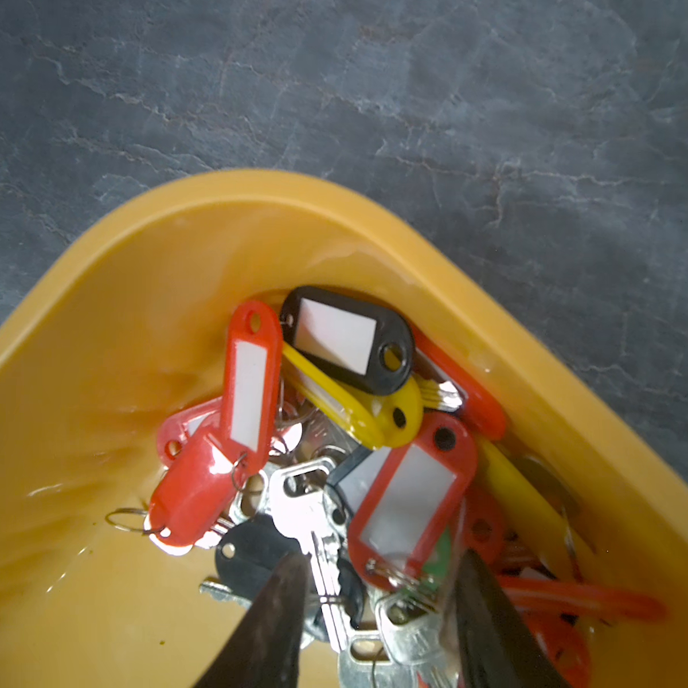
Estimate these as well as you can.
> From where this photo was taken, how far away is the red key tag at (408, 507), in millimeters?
99 mm
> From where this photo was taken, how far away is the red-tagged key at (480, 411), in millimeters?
96 mm
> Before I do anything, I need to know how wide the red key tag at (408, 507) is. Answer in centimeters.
2.1 cm
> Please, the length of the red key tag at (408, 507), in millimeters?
47 mm
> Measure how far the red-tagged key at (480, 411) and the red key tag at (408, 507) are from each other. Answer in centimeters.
3.0 cm
